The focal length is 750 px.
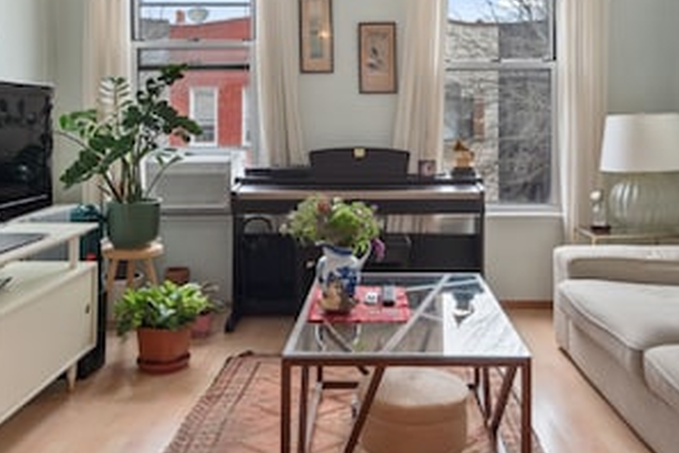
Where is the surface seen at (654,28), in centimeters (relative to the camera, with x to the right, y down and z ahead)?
(201, -125, 454)

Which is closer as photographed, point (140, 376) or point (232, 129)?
point (140, 376)

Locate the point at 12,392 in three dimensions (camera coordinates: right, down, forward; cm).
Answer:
(-117, 58, 290)

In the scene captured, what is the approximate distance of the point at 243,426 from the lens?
3083mm

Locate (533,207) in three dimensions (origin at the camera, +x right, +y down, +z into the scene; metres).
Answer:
(1.28, -0.14, 4.88)

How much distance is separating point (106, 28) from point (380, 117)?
1759mm

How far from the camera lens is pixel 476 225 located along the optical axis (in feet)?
14.6

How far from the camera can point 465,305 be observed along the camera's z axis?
9.24 feet

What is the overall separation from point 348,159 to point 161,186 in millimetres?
1210

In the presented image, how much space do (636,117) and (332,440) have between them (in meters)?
2.45

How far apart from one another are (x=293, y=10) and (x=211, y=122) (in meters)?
0.89

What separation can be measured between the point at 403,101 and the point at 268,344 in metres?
1.63

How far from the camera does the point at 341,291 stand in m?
2.72

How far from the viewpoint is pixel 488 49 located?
475cm

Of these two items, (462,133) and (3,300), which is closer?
(3,300)

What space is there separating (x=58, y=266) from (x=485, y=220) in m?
2.49

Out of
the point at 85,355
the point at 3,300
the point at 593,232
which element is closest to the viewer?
the point at 3,300

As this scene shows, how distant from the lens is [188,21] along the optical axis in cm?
473

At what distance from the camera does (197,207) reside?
479cm

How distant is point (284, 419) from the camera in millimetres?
2262

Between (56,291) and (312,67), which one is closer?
(56,291)

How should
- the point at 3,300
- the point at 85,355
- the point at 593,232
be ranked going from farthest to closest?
the point at 593,232, the point at 85,355, the point at 3,300

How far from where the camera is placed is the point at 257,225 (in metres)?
4.66
